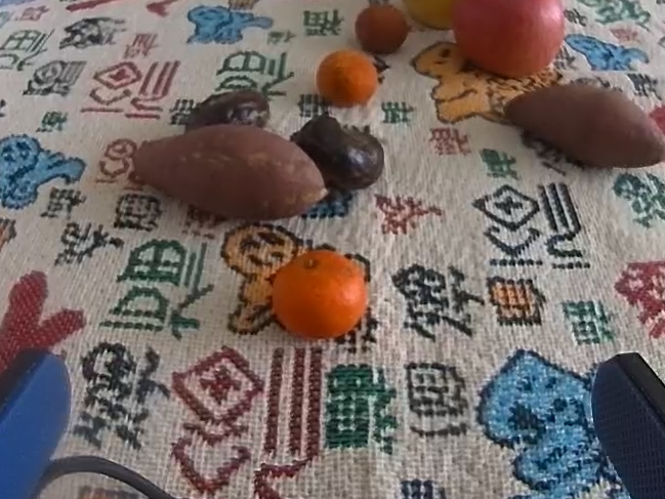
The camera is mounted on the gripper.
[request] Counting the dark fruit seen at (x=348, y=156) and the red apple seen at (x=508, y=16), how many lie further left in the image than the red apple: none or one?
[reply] one
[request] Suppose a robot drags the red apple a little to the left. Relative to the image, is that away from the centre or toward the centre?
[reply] toward the centre
